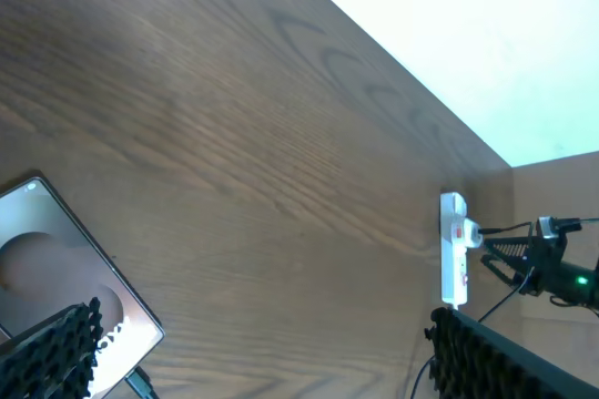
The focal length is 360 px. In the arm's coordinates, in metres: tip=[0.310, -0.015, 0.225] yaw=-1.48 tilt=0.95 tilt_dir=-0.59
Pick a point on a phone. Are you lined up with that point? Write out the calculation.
Phone: pixel (18, 254)
Spot straight below the gripper: (67, 296)
Offset right in the picture ≈ -0.034 m
Offset up in the picture ≈ 0.029 m
Picture right, in the arm's axes = (cos(yaw), sin(yaw)) = (cos(-1.48), sin(-1.48)) = (0.091, -0.996)
Picture up, in the arm's axes = (-sin(yaw), cos(yaw)) = (0.996, 0.091)
Move = offset right × picture right + offset up × picture up = -0.034 × (0.091, -0.996) + 0.029 × (0.996, 0.091) = (0.026, 0.037) m
New position = tip + move = (0.310, -0.015) + (0.026, 0.037) = (0.336, 0.022) m
Distance to move = √(0.026² + 0.037²) = 0.045 m
Lined up (within 0.02 m)? 0.045 ≥ 0.02, so no
